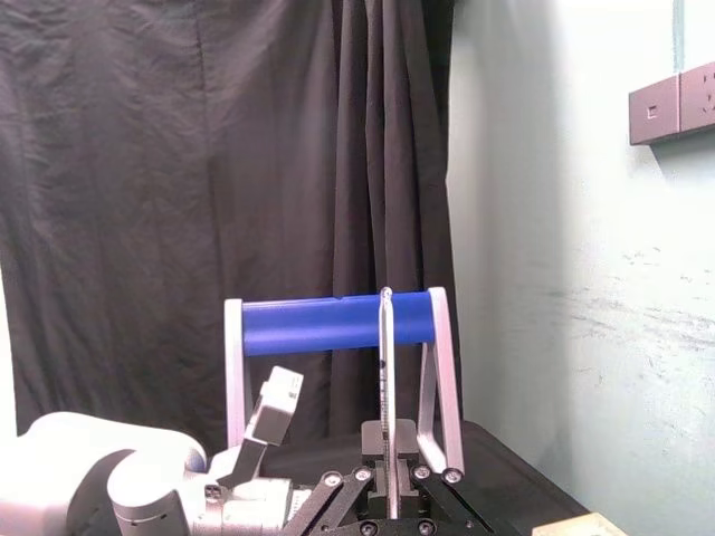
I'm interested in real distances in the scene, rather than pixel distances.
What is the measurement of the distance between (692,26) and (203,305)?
121.0cm

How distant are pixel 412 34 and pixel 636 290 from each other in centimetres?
67.9

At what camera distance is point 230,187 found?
122.9 centimetres

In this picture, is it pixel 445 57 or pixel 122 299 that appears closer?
pixel 445 57

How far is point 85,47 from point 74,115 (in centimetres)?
19.4

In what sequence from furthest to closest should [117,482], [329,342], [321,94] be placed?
[321,94]
[329,342]
[117,482]

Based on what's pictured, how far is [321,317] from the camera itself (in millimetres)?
584

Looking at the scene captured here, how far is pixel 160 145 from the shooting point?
123.8 cm

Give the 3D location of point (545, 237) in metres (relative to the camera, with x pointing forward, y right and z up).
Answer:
(1.002, 0.420, 0.086)

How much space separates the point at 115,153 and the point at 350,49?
28.63 inches

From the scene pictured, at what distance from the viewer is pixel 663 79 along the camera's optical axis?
2.157ft

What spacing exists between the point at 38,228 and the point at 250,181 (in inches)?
25.93

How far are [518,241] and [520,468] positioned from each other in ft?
1.98

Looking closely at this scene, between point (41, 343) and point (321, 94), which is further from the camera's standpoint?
point (41, 343)

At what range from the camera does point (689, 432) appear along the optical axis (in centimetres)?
69.5

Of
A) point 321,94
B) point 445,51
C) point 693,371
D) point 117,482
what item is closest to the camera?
point 117,482

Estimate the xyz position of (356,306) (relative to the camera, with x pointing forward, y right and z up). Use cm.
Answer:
(59.4, -0.7, -4.2)

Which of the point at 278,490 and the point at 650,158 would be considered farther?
the point at 650,158

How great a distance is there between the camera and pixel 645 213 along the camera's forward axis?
0.75 m

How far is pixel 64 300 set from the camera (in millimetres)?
1292

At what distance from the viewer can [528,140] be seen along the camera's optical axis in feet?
3.40

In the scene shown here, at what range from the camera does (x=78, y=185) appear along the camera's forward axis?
1266 millimetres

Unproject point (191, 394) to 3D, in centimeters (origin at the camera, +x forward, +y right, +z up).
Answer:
(127.6, -49.6, -34.9)
